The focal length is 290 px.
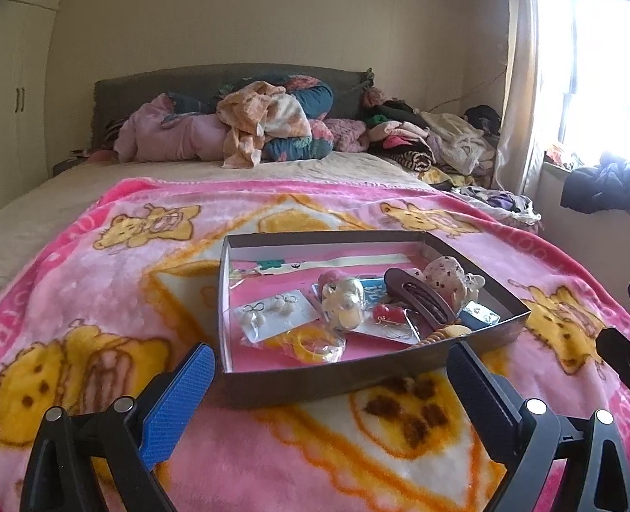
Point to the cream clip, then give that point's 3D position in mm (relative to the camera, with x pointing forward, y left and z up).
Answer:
[342,304], at (232, -23, -39)

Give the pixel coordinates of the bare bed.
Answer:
[26, 231]

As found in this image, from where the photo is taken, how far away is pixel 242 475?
0.132 m

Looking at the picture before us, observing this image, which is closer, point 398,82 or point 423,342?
point 423,342

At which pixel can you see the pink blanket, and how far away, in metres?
(282, 482), 0.132 metres

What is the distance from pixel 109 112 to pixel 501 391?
2445 mm

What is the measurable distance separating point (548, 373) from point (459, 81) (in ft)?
9.111

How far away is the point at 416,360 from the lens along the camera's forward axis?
199 millimetres

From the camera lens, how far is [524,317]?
235 mm

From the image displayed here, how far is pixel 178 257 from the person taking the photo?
0.365 m

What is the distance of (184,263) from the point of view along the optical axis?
0.351m

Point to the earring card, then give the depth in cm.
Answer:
(273, 318), 22.8 cm

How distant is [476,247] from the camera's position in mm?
477

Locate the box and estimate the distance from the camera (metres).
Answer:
(366, 375), 0.191 metres

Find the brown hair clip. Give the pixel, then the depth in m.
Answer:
(419, 296), 0.280 m

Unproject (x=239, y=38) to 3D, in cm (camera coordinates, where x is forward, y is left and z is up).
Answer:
(168.5, 60.1, 167.7)

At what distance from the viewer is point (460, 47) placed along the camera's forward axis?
6.227 feet

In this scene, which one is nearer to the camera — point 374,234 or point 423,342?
point 423,342

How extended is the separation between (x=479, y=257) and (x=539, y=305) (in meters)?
0.149

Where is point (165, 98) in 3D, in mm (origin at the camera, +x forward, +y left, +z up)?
(1535, 1018, 1065)

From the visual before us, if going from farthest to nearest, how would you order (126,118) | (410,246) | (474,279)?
1. (126,118)
2. (410,246)
3. (474,279)

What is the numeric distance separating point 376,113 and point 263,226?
162.1 cm

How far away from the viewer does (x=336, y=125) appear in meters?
1.651
